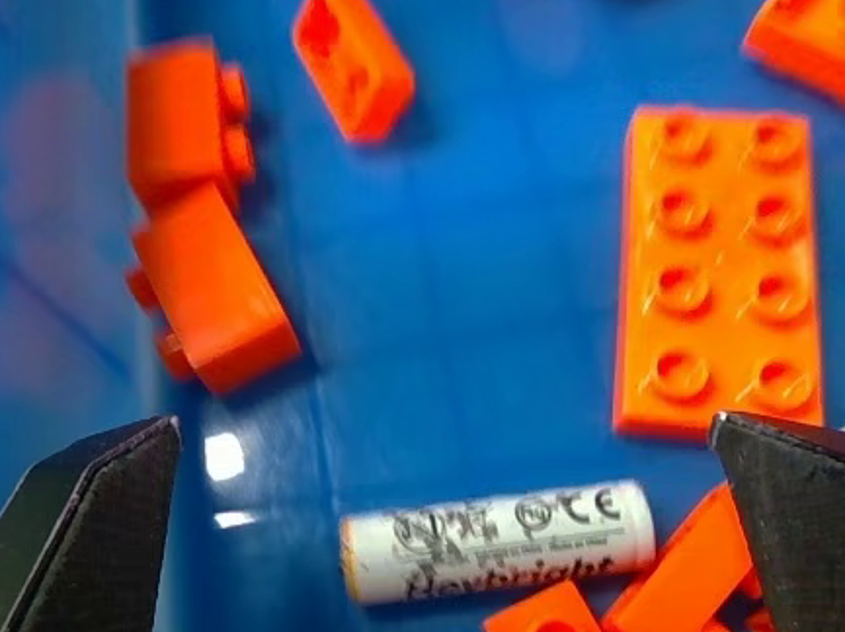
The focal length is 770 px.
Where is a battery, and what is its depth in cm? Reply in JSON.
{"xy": [535, 539], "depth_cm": 11.4}
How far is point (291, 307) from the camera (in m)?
0.143
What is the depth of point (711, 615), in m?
0.109
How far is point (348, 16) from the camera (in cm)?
14.8
